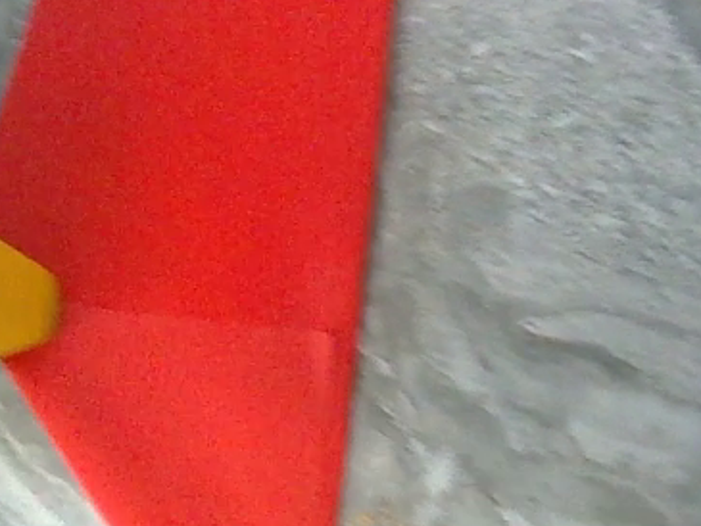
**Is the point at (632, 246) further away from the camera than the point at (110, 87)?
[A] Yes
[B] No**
B

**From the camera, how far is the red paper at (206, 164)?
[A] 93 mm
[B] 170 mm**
B

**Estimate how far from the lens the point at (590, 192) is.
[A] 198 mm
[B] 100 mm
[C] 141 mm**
C

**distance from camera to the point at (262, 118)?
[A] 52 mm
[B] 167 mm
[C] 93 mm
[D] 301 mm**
B

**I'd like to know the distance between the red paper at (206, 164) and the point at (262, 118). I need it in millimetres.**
17 mm

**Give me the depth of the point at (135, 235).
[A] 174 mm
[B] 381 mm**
A

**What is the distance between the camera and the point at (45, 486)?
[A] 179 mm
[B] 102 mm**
A

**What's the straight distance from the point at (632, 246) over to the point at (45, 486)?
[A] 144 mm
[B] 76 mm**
A

